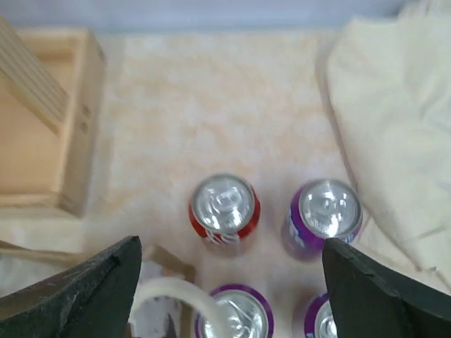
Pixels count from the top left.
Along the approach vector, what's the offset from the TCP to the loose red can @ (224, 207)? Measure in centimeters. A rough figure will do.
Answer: Approx. 11 centimeters.
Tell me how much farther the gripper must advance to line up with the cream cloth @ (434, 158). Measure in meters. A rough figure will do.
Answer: Approx. 0.20 meters.
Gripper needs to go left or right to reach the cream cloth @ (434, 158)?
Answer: Right.
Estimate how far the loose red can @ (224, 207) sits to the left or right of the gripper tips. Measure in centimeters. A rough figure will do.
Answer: Left: 1 centimeter.
